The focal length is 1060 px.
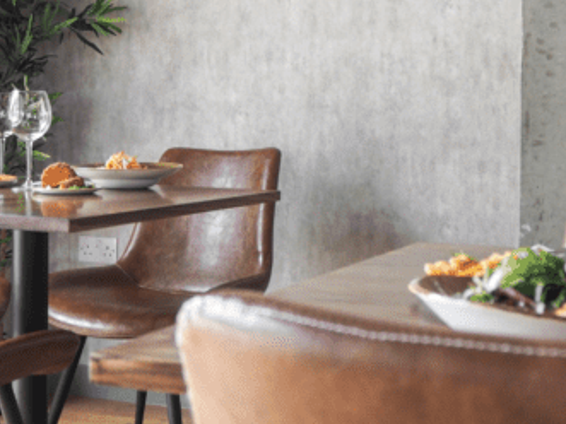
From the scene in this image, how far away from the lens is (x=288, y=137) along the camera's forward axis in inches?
135

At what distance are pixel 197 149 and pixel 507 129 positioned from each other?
931mm

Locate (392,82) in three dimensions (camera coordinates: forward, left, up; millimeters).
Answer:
(3255, -340, 401)

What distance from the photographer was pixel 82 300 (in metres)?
2.82

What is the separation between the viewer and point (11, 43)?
3.59 m

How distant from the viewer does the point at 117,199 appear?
2.36 meters

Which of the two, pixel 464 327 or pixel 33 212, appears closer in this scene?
pixel 464 327

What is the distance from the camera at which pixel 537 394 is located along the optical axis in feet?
1.61

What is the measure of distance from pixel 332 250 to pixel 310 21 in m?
0.73

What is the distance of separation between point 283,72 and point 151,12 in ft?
1.74

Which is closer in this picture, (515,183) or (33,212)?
(33,212)

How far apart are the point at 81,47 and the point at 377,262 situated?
7.82ft

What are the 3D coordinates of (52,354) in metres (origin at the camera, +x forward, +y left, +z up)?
(2.13, 0.44, -0.27)

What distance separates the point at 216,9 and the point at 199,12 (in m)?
0.06

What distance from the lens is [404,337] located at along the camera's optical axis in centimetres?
53

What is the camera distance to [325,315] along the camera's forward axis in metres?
0.56

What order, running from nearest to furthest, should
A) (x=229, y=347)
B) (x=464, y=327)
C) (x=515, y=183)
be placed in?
(x=229, y=347) → (x=464, y=327) → (x=515, y=183)

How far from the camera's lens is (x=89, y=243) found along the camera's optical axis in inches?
147

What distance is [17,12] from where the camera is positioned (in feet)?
11.7

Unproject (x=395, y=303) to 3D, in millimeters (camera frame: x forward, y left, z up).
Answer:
(1190, -127, -102)

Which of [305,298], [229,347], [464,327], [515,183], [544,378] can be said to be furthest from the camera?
[515,183]

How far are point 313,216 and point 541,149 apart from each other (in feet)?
2.53

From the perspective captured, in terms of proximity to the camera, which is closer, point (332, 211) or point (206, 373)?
point (206, 373)
